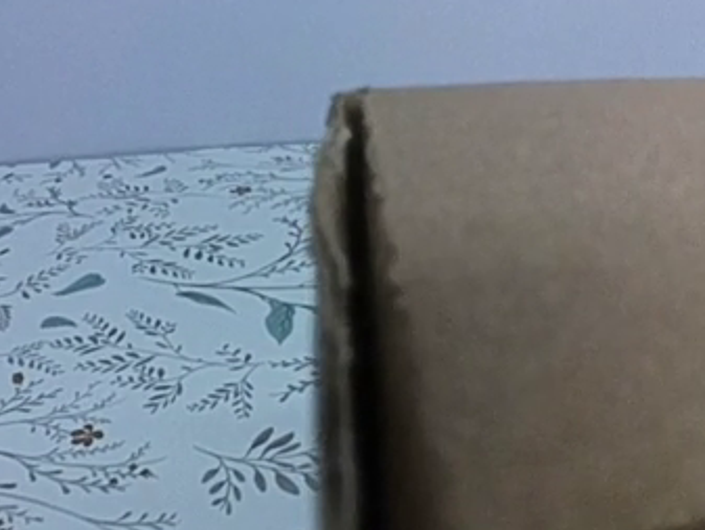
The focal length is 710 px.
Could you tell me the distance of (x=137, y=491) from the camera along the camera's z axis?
0.261 metres

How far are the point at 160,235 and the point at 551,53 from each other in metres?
0.330

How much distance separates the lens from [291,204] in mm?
478

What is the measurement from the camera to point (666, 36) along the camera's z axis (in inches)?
20.49

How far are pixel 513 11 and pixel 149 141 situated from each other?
317 mm

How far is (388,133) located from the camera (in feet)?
0.253

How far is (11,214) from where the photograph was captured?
1.633 feet

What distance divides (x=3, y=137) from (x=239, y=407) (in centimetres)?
42.3

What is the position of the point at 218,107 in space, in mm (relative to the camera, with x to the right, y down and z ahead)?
(-110, -127, 567)

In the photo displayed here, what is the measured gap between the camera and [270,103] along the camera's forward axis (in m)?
0.564

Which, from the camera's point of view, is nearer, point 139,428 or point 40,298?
point 139,428

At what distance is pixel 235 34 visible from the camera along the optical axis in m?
0.536

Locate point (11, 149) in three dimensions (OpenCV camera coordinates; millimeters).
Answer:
(-308, -100, 589)

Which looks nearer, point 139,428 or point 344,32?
point 139,428

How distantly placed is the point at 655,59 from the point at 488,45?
142 millimetres

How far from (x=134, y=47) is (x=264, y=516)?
0.422m

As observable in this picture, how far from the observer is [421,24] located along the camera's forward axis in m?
0.527

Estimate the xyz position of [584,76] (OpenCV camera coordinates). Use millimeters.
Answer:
(187, -152, 542)

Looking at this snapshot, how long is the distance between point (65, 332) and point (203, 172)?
20.8 cm

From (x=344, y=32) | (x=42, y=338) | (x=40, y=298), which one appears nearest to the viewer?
(x=42, y=338)

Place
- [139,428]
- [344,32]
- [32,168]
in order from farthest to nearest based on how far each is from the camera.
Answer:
1. [32,168]
2. [344,32]
3. [139,428]

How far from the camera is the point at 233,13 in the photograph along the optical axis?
1.733ft
